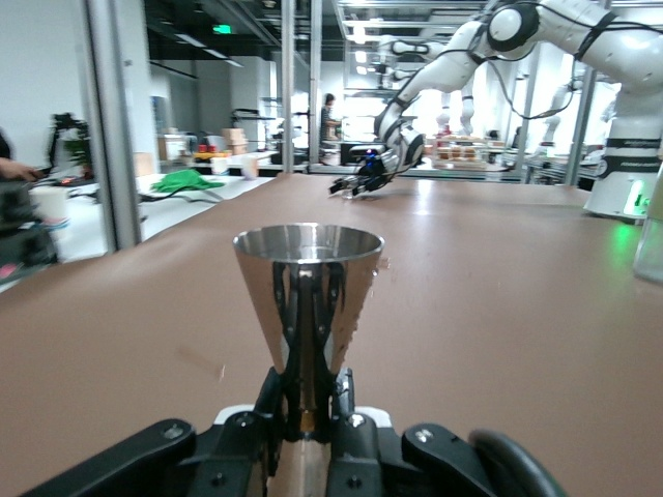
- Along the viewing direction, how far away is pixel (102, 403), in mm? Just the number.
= 279
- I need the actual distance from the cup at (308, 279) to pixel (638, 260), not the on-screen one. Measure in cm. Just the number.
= 63.4
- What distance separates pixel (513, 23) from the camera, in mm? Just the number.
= 958
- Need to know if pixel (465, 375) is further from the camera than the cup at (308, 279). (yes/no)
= yes
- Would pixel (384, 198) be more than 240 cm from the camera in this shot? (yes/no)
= no
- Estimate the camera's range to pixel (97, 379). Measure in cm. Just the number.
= 30.5
